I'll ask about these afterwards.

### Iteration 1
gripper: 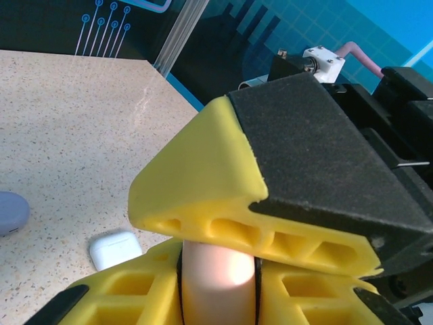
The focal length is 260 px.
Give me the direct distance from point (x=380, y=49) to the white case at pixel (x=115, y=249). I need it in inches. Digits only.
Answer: 24.7
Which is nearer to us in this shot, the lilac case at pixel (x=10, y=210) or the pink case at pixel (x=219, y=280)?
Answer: pink case
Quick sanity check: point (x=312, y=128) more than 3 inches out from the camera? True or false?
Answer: false

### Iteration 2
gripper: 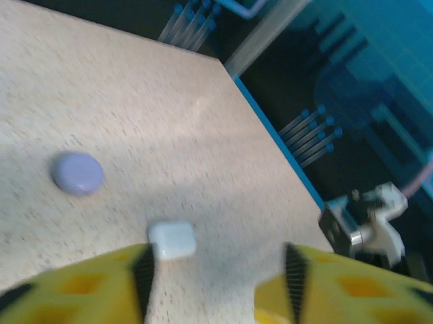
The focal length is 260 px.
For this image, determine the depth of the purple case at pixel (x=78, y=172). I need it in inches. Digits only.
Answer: 10.9
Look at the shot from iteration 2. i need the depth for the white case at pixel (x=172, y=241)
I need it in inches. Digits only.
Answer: 11.9
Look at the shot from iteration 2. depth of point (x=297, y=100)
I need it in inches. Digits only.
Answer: 28.3
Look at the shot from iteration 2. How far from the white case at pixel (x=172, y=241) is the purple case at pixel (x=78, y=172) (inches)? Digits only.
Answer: 5.0
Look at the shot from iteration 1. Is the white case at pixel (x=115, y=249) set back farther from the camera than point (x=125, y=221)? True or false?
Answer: false
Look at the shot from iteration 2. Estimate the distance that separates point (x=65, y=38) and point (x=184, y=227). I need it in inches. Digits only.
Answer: 13.8
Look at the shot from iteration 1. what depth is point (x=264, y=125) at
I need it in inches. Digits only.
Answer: 2.5
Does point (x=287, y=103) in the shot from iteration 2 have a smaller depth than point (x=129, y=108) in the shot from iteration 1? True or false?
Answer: false
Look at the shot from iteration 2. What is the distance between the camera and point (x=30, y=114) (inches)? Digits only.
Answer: 11.8
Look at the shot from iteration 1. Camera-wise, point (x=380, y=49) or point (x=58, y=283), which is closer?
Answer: point (x=58, y=283)
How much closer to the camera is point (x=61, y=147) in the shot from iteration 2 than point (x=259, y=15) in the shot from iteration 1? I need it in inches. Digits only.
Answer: 13.8
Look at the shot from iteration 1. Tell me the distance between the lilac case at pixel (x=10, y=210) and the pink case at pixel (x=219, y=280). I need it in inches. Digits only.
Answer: 12.3
